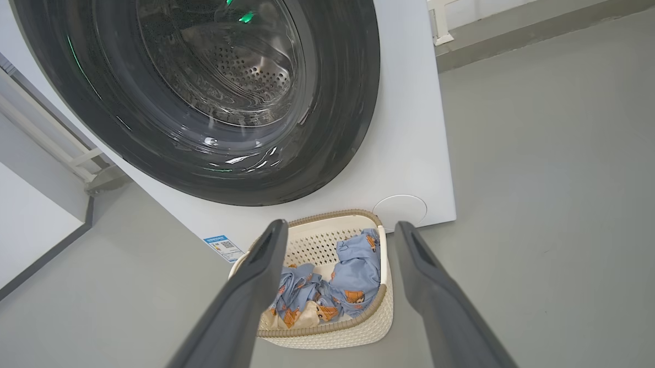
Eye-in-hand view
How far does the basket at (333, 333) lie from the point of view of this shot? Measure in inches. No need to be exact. ~15 in
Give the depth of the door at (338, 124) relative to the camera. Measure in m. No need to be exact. ~0.37 m
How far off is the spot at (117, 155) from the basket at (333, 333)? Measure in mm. ~487 mm
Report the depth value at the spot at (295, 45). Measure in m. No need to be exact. ~0.36 m
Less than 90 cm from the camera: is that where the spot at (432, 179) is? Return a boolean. True
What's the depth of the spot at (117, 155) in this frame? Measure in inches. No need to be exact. ~20 in
